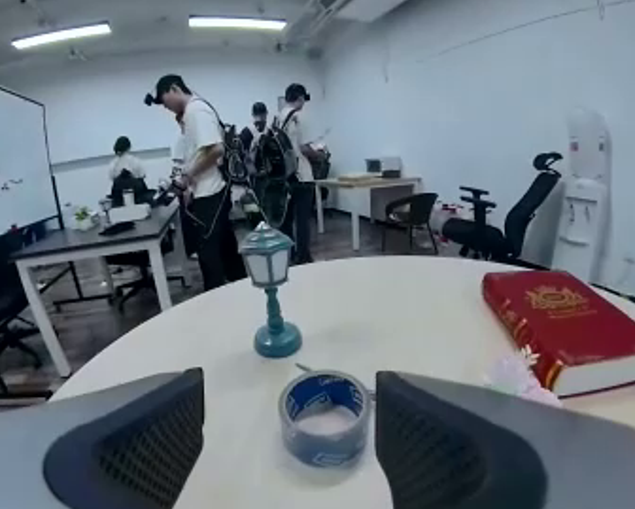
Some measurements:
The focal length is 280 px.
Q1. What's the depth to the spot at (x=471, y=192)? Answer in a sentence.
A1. The camera sees the spot at (x=471, y=192) at a depth of 2.28m.

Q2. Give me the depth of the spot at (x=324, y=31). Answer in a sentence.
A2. The distance between the camera and the spot at (x=324, y=31) comes out to 4.13m.

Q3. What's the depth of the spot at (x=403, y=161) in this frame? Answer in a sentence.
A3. The camera depth at the spot at (x=403, y=161) is 3.62m.

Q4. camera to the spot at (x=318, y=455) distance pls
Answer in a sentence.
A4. The spot at (x=318, y=455) has a depth from the camera of 0.24m.

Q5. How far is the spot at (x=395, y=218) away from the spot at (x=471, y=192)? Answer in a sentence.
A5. The vector from the spot at (x=395, y=218) to the spot at (x=471, y=192) has a length of 0.79m.

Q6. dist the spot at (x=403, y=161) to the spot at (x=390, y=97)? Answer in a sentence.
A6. A string stretched from the spot at (x=403, y=161) to the spot at (x=390, y=97) would measure 0.91m.

